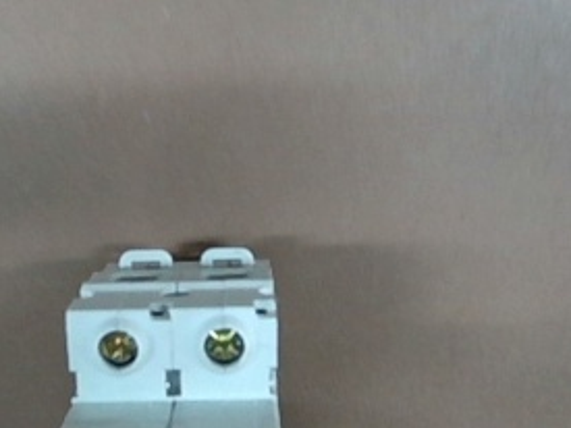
Input: What's the z-distance of point 416,177 from the camera?
a. 50 mm
b. 96 mm
c. 184 mm
Output: c. 184 mm
Input: How far off is point 445,323 from whoever took this picture?
a. 109 mm
b. 189 mm
c. 63 mm
Output: b. 189 mm
Input: Camera-to-point 194,171 range?
a. 184 mm
b. 120 mm
Output: a. 184 mm
Input: what is distance of point 268,13 to the camera
a. 764 mm
b. 369 mm
c. 86 mm
d. 178 mm
Output: d. 178 mm
Input: Would you say point 495,248 sits under 320 mm away from the camera?
a. Yes
b. No
Output: a. Yes
Input: How far off is point 322,212 from whoever took this picture?
a. 185 mm
b. 126 mm
Output: a. 185 mm
Input: If I'm looking through this camera, how far away is point 38,397?
a. 193 mm
b. 318 mm
Output: a. 193 mm
